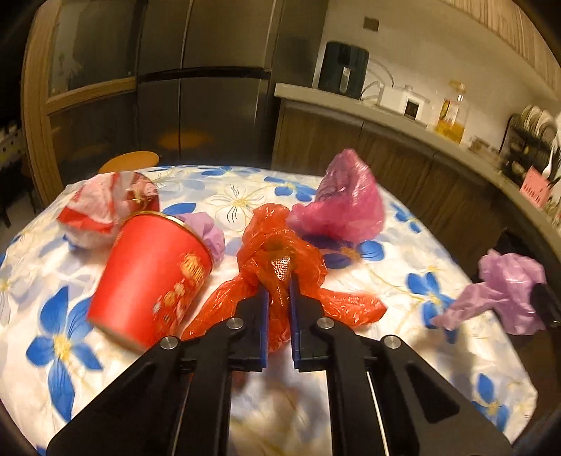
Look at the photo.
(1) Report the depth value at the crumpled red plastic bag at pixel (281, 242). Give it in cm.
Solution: The crumpled red plastic bag at pixel (281, 242) sits about 13 centimetres away.
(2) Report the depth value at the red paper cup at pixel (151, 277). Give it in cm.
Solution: The red paper cup at pixel (151, 277) sits about 11 centimetres away.
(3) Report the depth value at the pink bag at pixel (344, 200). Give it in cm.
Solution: The pink bag at pixel (344, 200) sits about 16 centimetres away.
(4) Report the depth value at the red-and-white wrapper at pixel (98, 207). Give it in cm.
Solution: The red-and-white wrapper at pixel (98, 207) sits about 14 centimetres away.
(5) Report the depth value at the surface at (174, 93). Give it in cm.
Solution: The surface at (174, 93) sits about 69 centimetres away.
